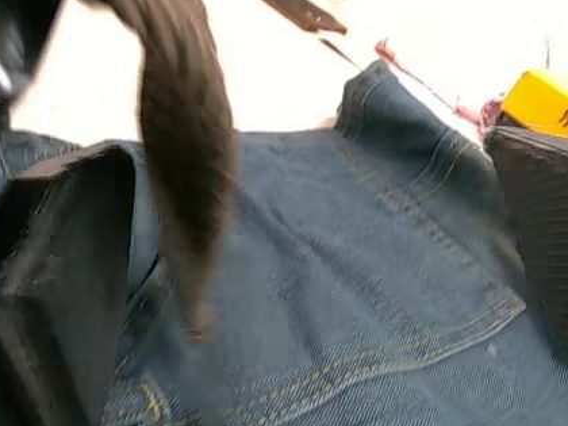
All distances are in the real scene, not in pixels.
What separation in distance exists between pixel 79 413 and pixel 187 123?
4.1cm

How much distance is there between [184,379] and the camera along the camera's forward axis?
6.07 inches

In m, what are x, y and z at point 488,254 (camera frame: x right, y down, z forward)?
(0.112, 0.023, 0.296)

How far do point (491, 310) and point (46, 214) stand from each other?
0.777 ft

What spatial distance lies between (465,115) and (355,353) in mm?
375

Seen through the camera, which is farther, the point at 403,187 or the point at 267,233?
the point at 403,187

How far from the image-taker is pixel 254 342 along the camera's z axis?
0.582 ft

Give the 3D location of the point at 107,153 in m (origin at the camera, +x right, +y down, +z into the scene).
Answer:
(-0.028, -0.009, 0.082)

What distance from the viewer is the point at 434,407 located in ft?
0.623

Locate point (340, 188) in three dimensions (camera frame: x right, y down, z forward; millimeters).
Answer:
(31, -14, 293)

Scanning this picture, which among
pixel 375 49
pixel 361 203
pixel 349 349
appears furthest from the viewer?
pixel 375 49

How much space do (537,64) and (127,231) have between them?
58.0cm

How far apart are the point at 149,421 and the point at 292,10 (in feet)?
1.654

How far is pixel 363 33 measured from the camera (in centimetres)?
63.0

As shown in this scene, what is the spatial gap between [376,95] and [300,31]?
23.7 cm

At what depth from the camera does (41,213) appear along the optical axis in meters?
0.063

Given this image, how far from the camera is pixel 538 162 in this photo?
81mm

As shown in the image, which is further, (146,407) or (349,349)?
(349,349)

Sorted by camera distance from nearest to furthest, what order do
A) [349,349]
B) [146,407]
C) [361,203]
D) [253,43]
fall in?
[146,407] < [349,349] < [361,203] < [253,43]

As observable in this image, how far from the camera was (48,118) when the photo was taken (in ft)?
0.767

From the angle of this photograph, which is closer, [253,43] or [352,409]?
[352,409]

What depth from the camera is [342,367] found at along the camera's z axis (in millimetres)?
187

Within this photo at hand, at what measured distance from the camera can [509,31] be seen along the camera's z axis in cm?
57.5
